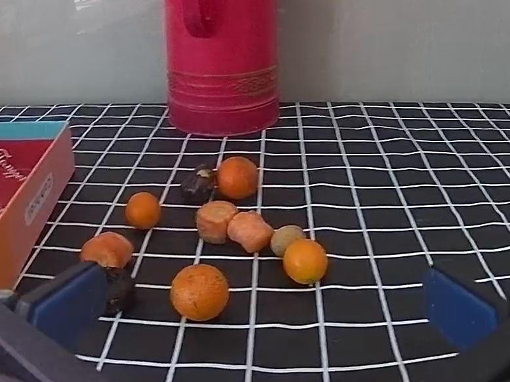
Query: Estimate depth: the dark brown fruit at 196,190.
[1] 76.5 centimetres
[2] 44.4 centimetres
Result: [2] 44.4 centimetres
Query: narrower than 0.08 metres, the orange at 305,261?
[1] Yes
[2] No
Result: [1] Yes
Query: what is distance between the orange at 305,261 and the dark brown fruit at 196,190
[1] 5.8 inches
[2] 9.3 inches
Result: [1] 5.8 inches
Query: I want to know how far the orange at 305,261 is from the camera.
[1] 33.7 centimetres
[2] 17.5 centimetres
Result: [1] 33.7 centimetres
